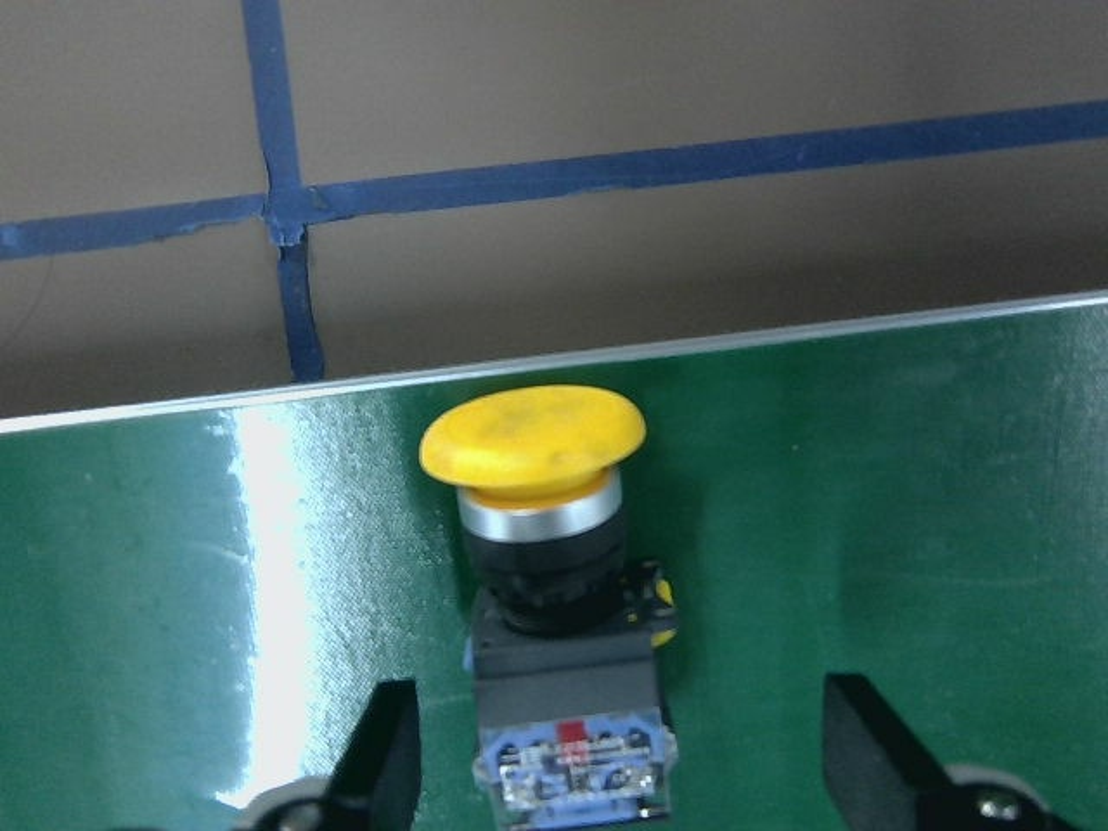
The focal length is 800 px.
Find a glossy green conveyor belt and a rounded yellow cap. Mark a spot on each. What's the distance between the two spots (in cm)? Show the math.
Glossy green conveyor belt: pixel (878, 502), depth ≈ 16.4 cm
Rounded yellow cap: pixel (532, 442), depth ≈ 14.5 cm
Difference in the image plane ≈ 7.2 cm
Depth difference = 16.4 − 14.5 = 1.9 cm
Distance = √(difference in the image plane² + depth difference²) = √(7.2² + 1.9²) = 7.4 cm
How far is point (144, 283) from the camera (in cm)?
22.5
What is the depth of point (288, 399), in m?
0.16
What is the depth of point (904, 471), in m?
0.16
